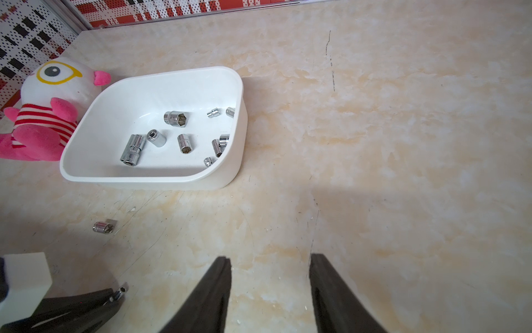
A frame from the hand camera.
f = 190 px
remaining stroke from the fingertips to the slim chrome socket at (156,138): 224 millimeters
the slim chrome socket at (156,138) side relative to gripper (left/right): left
